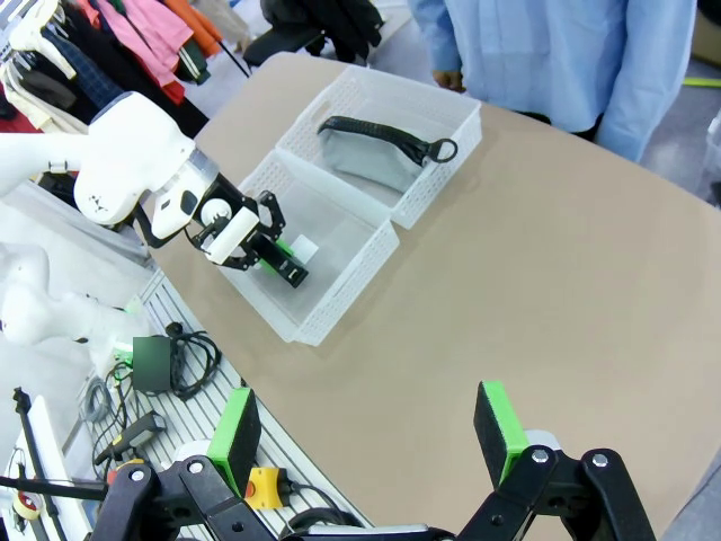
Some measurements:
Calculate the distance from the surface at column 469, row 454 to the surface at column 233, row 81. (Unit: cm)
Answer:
Just about 297.3cm.
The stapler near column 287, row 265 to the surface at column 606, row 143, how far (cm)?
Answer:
roughly 53.9cm
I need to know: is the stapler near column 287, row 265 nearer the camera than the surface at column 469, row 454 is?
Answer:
no
